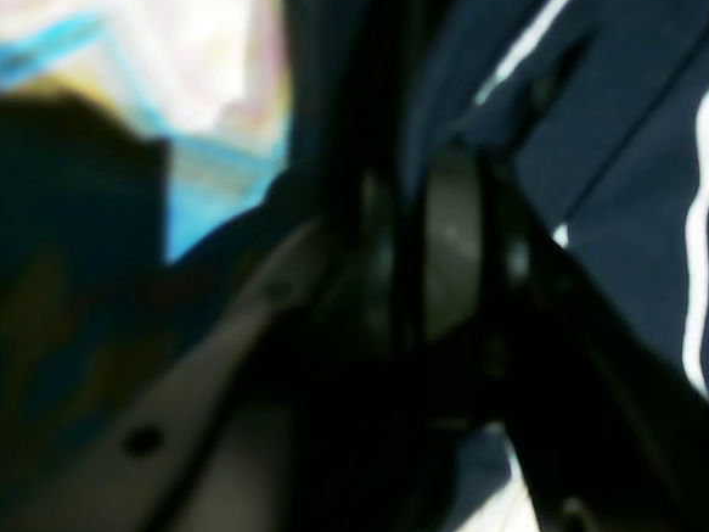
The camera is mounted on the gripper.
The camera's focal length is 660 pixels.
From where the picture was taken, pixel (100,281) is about 12.7 centimetres away.
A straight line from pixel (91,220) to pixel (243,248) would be 2.6 centimetres long.
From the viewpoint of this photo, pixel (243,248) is 12.7 centimetres away.
